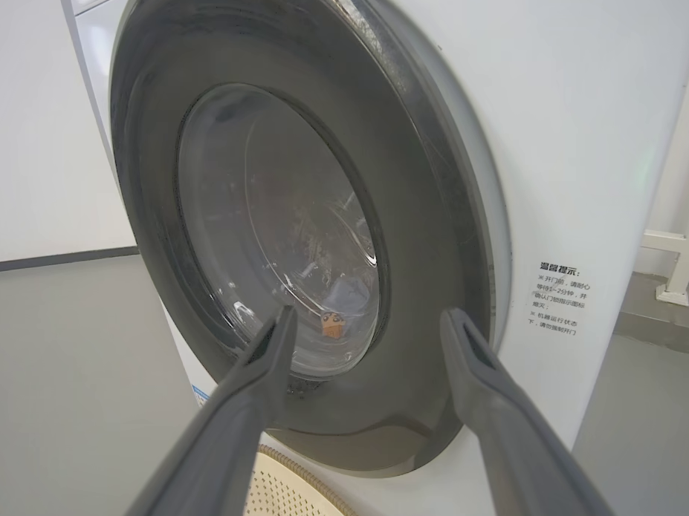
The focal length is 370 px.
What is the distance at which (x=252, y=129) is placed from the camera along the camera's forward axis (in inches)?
14.72

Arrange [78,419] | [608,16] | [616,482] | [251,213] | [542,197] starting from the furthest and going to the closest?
[78,419], [616,482], [251,213], [542,197], [608,16]

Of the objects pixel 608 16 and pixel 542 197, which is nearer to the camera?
pixel 608 16

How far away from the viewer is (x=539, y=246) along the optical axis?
0.213 meters

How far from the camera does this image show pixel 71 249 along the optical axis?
57.80 inches

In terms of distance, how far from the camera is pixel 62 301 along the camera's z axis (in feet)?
4.066

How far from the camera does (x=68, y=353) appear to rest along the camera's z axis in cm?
97.5

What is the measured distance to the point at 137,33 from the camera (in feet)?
1.006

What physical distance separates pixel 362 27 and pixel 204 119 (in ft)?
0.786

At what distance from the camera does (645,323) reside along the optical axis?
82.2 centimetres

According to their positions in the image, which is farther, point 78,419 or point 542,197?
point 78,419

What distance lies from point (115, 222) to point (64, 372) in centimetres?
74.7

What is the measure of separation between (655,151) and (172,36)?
0.334 meters

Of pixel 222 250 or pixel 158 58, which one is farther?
pixel 222 250

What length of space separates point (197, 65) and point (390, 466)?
36.7 cm

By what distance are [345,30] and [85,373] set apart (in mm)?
1035

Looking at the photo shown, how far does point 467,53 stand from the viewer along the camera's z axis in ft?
0.649

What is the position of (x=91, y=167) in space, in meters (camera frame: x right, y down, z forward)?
(-0.956, -0.343, 1.391)

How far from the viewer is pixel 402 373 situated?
0.867 ft

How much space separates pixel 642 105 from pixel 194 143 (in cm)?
38.0

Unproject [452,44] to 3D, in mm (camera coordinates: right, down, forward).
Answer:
(61, -120, 200)

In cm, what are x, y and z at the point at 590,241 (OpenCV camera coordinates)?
(13.7, -0.9, 19.7)

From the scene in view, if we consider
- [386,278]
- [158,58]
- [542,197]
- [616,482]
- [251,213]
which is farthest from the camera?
[616,482]
